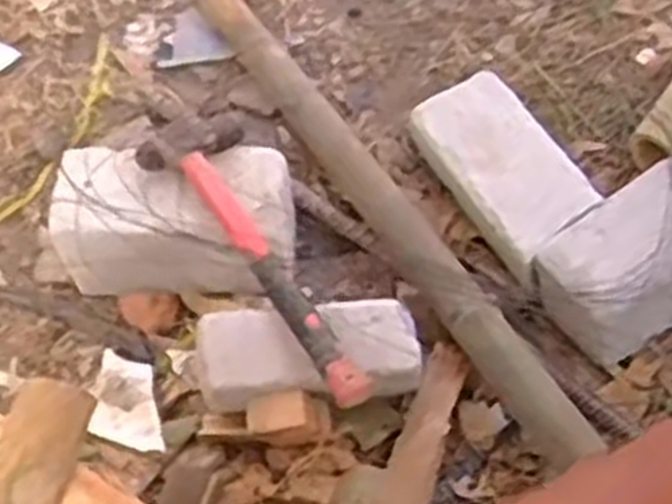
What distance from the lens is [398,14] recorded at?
1156mm

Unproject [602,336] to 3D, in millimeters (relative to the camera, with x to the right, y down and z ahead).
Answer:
(244, 77, 889)

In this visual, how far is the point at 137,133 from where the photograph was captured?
1104 millimetres

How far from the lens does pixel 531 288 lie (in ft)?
3.04

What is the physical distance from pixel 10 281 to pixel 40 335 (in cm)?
8.4

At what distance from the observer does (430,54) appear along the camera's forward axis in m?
1.13

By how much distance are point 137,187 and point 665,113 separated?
0.47 meters

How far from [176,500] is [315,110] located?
412mm

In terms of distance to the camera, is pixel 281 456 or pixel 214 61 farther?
pixel 214 61

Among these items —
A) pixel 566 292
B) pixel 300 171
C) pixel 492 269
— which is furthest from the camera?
pixel 300 171

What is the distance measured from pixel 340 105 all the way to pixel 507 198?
253 millimetres

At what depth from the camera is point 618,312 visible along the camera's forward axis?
834 mm

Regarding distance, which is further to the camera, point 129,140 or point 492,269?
point 129,140

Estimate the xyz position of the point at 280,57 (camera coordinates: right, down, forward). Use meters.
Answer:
(-0.054, -0.200, 1.098)

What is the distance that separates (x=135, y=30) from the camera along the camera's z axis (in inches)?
46.79

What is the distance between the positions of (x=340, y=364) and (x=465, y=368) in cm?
14.8

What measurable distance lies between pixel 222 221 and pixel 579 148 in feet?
1.28

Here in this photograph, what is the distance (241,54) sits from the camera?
1.13m

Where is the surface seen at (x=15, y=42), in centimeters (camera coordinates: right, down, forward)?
(-34.8, -22.6, 120.1)

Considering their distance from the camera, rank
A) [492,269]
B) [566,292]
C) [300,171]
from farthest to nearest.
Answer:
[300,171], [492,269], [566,292]

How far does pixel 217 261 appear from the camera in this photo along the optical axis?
0.83 meters

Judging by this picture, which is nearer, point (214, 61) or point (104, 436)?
point (104, 436)

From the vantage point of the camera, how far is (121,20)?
119.8 cm
